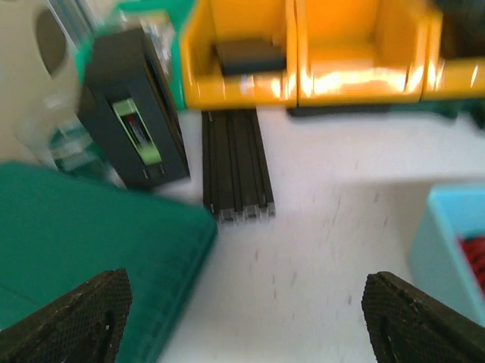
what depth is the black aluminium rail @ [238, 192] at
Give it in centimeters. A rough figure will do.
26 cm
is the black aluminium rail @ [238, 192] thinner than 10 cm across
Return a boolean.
true
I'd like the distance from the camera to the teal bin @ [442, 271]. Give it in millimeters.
163 mm
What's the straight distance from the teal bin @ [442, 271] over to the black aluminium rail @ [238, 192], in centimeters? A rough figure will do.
15 cm
